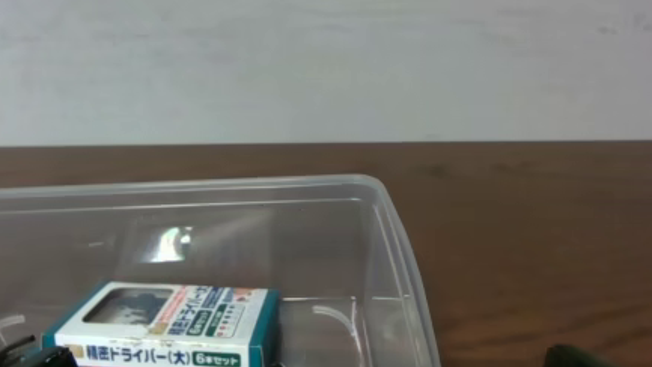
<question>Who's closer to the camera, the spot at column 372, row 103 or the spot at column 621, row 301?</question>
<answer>The spot at column 621, row 301.</answer>
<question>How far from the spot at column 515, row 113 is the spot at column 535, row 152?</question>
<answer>Approximately 2.1 inches.</answer>
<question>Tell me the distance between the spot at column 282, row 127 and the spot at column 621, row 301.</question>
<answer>Approximately 16.0 inches.</answer>
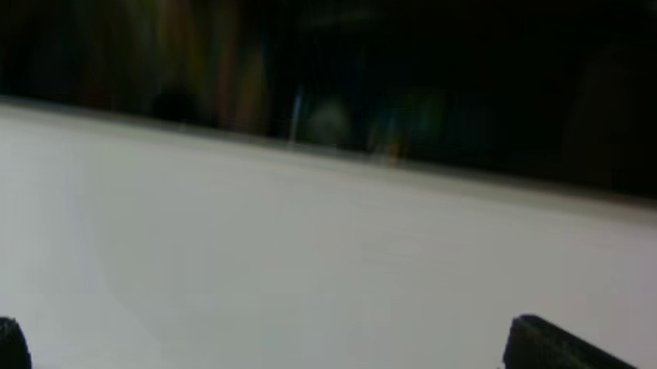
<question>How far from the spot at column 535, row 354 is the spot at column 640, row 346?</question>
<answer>Approximately 26.2 inches.</answer>
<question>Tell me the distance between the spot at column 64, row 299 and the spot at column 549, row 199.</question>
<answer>Approximately 25.4 inches.</answer>
